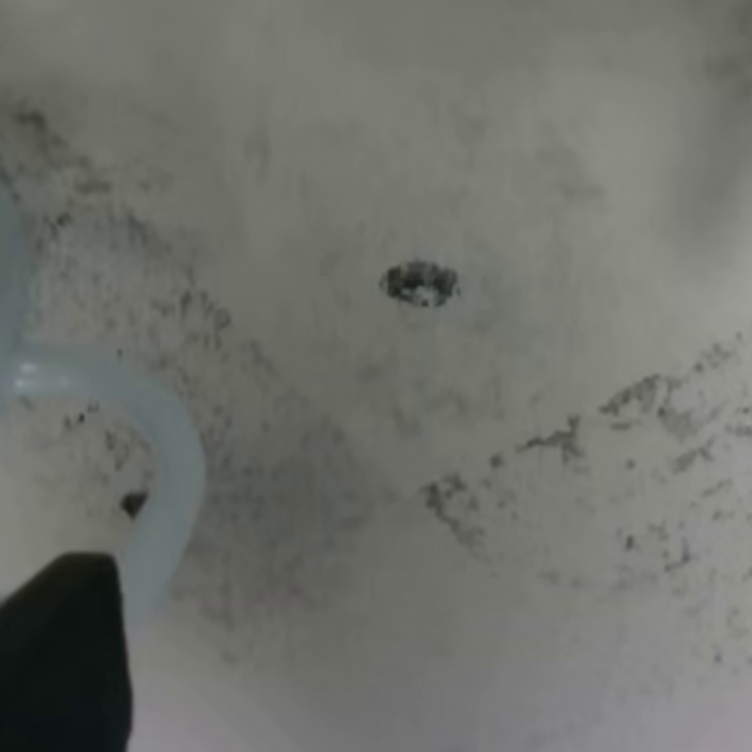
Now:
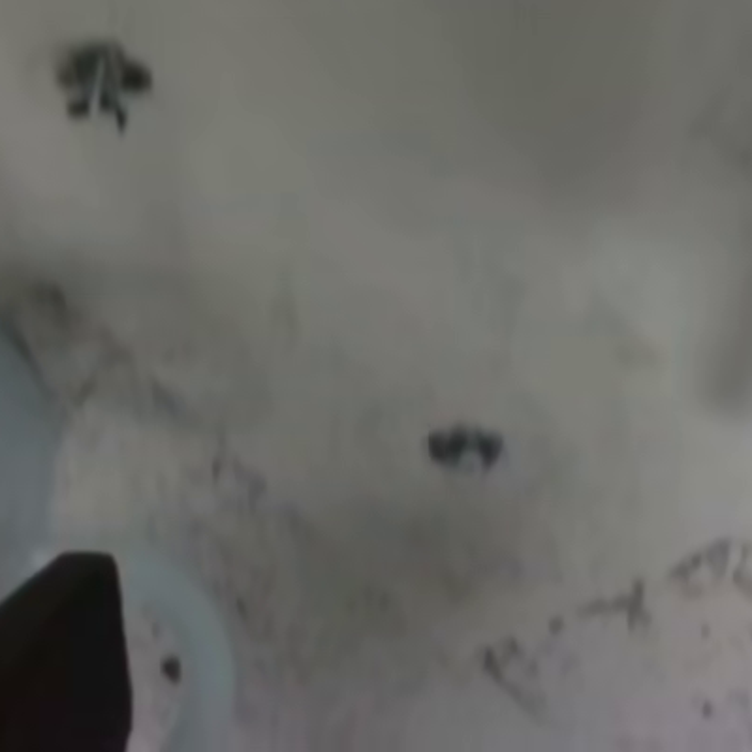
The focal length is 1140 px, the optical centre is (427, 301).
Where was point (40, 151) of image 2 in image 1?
out of view
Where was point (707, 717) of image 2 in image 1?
[629, 548]
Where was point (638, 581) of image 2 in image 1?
[573, 417]
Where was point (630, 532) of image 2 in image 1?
[568, 368]
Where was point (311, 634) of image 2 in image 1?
[265, 469]
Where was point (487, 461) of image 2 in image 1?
[441, 298]
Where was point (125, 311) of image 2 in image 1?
[104, 138]
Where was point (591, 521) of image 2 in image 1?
[532, 357]
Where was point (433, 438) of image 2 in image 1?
[390, 275]
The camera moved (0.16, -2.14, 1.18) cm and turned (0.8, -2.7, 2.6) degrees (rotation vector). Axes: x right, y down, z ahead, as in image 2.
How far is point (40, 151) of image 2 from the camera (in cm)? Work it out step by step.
In image 1: out of view, so can't triangulate
Estimated depth ≈ 15.3 cm
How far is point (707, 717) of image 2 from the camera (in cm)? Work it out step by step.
In image 1: (629, 548)
Lens distortion: small
With the camera's turn undone = (629, 548) rotated by (-0.8, 2.7, -2.6) degrees = (697, 556)
Parallax in y = 556 - 717 = -161 px
Pixels from centre = 556 - 301 = 255 px
Depth = (focal length × move down - pixels from centre × move ahead) / parallax = (1140 × (-2.14) - 255 × 1.18) / (-161) = (-2439.6 - 300.9) / (-161) = -2740.5 / (-161) = 17.0 cm
